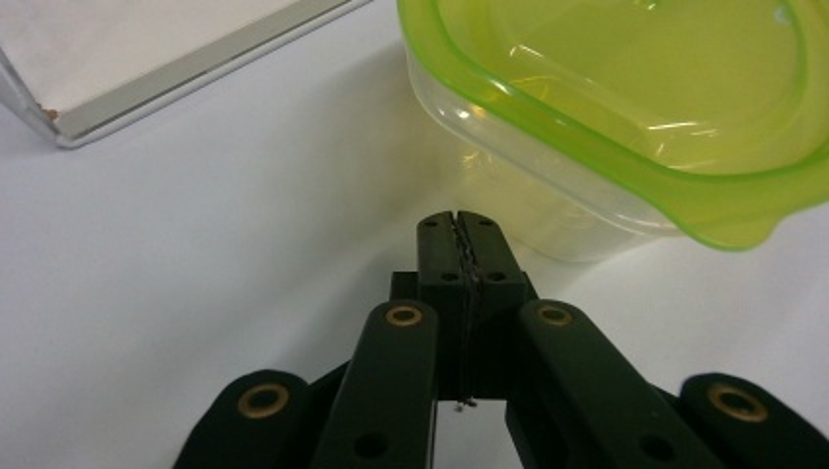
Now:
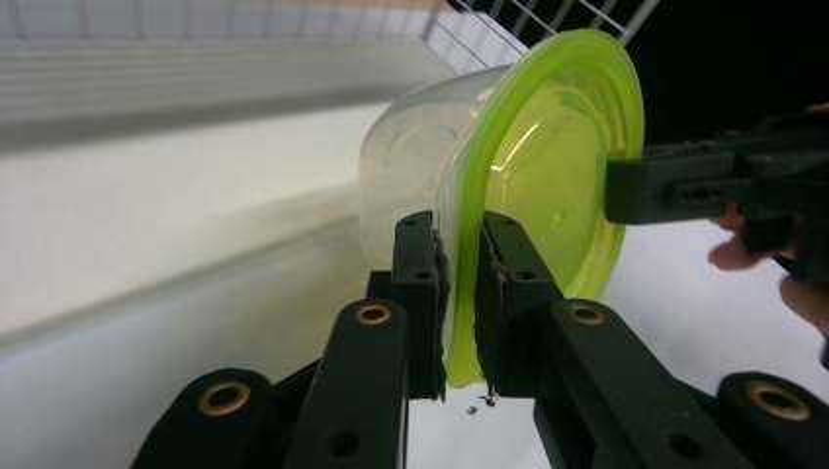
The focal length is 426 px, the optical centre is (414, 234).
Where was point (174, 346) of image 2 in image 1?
[381, 44]
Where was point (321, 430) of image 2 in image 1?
on the gripper
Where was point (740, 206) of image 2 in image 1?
moved
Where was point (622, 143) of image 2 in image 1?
moved
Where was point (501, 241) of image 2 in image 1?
on the gripper
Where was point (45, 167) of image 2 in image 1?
out of view
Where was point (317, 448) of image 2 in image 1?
on the gripper
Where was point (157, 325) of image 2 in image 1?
[359, 29]
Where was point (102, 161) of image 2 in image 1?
out of view
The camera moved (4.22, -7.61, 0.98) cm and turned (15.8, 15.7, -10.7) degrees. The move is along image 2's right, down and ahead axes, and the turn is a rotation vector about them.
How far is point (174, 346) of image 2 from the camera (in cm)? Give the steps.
Same point in image 1: (381, 44)
Lens distortion: small
With the camera's turn undone = (381, 44) rotated by (-15.8, -15.7, 10.7) degrees = (291, 153)
Parallax in y = 153 - 346 = -193 px
Pixels from centre = 153 - 234 = -81 px
Depth = (focal length * move down - pixels from centre * move ahead) / parallax = (426 * (-7.61) - (-81) * 0.98) / (-193) = (-3241.86 - (-79.38)) / (-193) = -3162.48 / (-193) = 16.4 cm
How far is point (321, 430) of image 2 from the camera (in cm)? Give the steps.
Same point in image 1: it moves with the camera, so can't triangulate
Depth: about 4.9 cm
